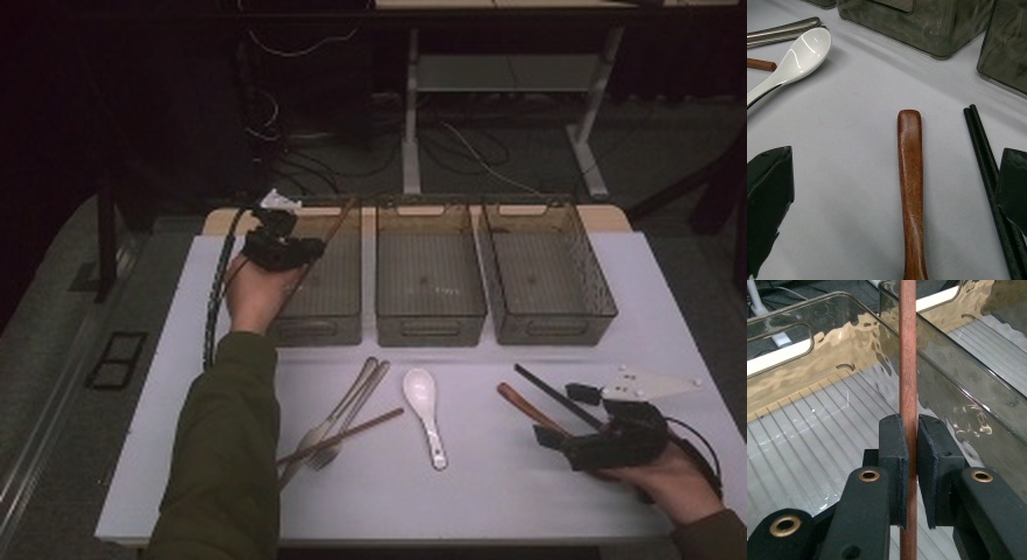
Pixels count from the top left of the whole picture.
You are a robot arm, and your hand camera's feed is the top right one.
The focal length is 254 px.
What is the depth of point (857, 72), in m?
0.217
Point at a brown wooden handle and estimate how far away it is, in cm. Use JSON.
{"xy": [910, 169], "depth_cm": 14.4}
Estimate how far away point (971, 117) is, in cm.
16.7
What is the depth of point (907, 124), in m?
0.165
